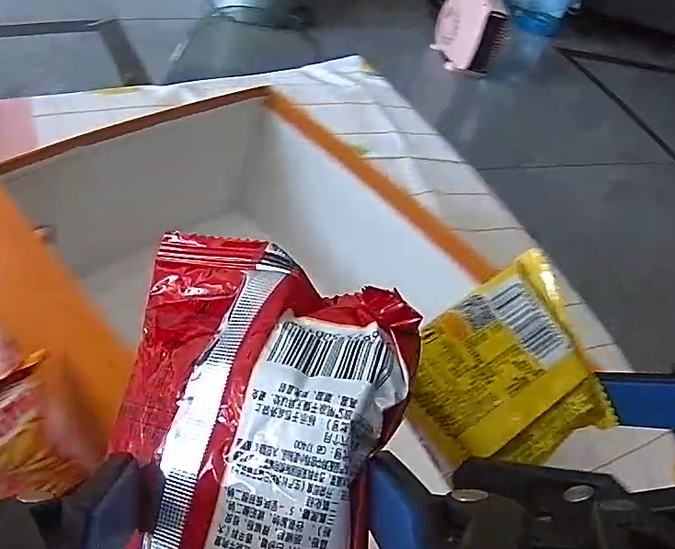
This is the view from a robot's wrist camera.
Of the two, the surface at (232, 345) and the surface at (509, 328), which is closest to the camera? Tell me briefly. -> Looks like the surface at (232, 345).
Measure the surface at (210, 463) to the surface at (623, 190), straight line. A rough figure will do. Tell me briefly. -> It's about 71 inches.
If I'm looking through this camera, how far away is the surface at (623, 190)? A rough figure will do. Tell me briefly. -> Around 68 inches.
